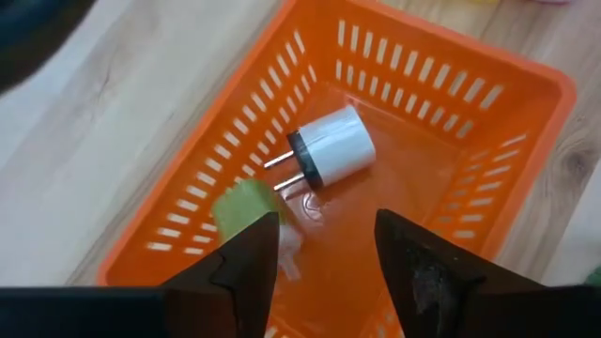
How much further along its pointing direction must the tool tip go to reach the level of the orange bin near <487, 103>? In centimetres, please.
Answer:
The orange bin near <487, 103> lies ahead of the gripper tips, along the gripper axis, by 3.0 cm.
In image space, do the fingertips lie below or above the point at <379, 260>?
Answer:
The fingertips appear above the point at <379, 260> in the image.
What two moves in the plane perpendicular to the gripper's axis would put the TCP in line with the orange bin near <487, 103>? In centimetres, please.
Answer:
The alignment correction needed for the orange bin near <487, 103> in gripper coordinates is 6.6 cm right and 3.9 cm up.
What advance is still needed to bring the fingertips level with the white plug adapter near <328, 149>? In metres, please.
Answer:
The remaining forward travel before the fingers are even with the white plug adapter near <328, 149> is 0.034 m.
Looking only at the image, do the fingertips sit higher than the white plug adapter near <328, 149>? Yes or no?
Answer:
No.
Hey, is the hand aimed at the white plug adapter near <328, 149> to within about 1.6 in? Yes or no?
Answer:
Yes.
